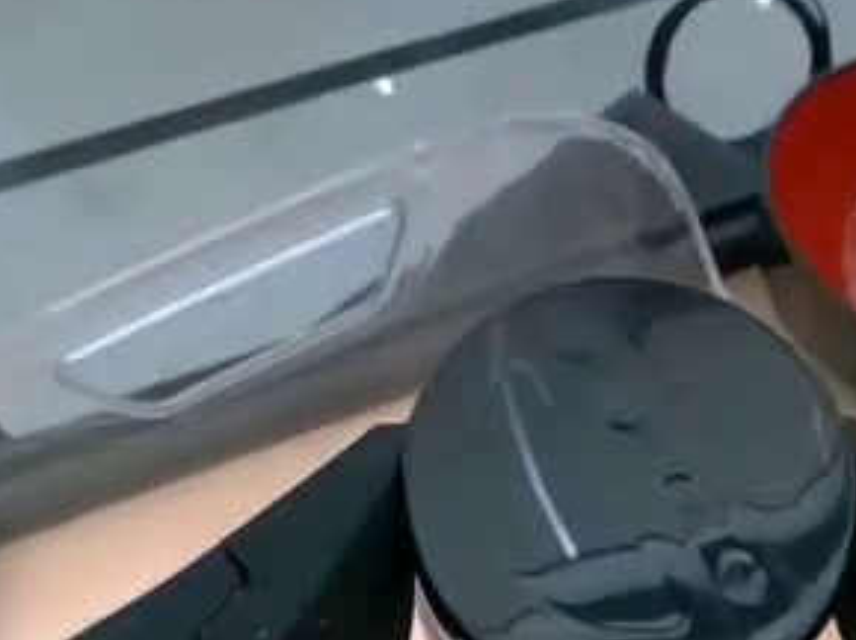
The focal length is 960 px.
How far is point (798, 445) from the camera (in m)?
0.09
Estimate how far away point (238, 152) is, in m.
1.53
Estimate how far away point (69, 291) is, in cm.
137.6
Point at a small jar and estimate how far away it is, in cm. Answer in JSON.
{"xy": [629, 481], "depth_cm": 8.4}
